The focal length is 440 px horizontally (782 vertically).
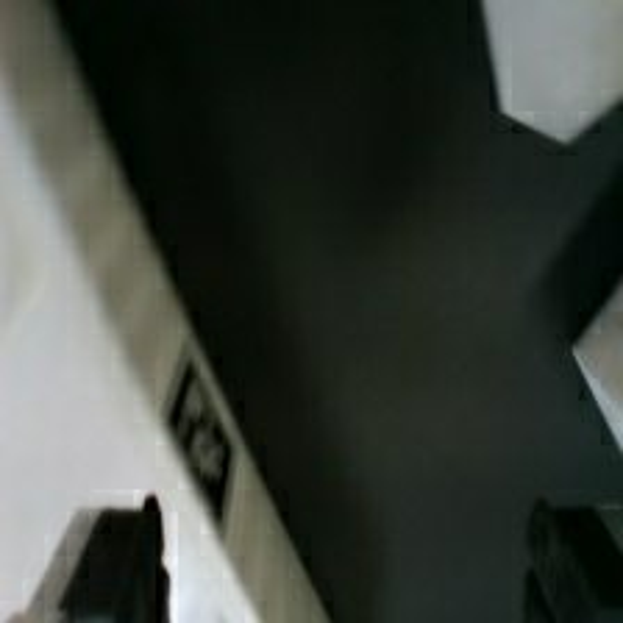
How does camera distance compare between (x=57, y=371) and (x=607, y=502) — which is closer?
(x=57, y=371)

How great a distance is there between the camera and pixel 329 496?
0.465 feet

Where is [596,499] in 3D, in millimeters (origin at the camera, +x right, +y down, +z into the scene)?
(95, 37, 150)

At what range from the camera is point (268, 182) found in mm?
121

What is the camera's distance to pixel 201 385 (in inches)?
4.94

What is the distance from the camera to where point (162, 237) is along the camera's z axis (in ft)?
0.40

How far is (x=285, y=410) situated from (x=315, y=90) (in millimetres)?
54

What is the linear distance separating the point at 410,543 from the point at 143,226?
0.10 m

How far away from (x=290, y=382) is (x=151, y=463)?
0.145 feet

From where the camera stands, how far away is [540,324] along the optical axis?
136 millimetres

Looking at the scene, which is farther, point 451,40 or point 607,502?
point 607,502

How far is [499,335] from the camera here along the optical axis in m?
0.14

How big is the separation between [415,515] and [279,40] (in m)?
0.09

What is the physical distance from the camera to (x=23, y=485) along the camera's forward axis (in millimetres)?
132

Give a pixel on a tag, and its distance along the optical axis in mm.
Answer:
(201, 418), 122 mm

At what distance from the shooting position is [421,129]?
121mm

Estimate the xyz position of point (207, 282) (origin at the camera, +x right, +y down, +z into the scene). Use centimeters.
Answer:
(-3.1, -0.4, 12.5)

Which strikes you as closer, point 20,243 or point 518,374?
point 20,243
